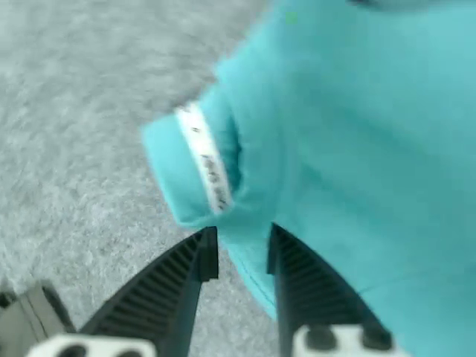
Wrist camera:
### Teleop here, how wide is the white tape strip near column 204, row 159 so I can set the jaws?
1.1 cm

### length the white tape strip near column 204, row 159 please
5.1 cm

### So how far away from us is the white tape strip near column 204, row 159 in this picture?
14.7 cm

